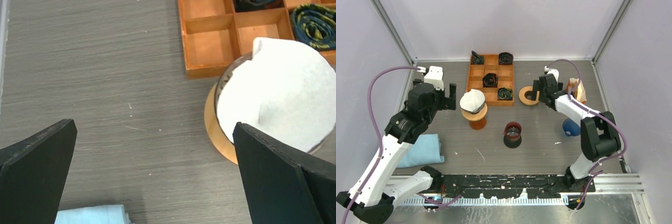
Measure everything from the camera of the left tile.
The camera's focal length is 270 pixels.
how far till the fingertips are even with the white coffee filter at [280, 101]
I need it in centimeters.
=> The gripper's remaining advance to be level with the white coffee filter at [280, 101] is 7.1 cm.
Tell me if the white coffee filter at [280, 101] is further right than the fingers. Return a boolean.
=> True
